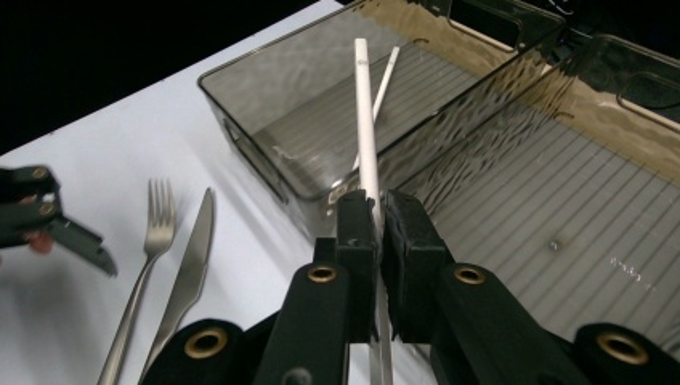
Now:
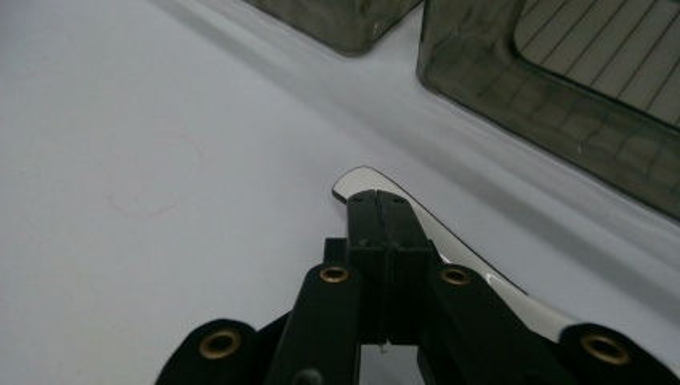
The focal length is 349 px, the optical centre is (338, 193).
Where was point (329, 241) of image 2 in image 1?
on the gripper
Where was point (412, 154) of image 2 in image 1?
out of view
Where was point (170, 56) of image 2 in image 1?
out of view
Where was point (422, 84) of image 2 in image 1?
out of view
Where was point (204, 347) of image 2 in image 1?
on the gripper
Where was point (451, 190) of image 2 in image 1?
out of view
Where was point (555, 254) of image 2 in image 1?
out of view
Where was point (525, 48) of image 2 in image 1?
out of view
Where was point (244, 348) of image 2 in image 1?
on the gripper
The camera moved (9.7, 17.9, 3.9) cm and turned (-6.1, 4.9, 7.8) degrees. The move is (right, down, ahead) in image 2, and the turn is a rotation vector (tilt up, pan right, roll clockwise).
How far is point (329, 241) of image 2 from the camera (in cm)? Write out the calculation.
Same point in image 1: it moves with the camera, so can't triangulate
Estimated depth: about 9.1 cm
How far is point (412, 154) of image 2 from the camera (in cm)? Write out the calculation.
Same point in image 1: out of view, so can't triangulate
Estimated depth: about 13.1 cm
